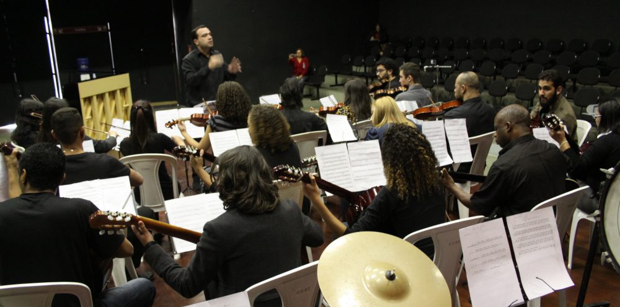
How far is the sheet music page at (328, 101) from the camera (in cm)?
530.5
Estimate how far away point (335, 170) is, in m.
3.18
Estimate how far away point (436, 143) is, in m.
3.70
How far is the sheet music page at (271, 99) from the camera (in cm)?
584.8
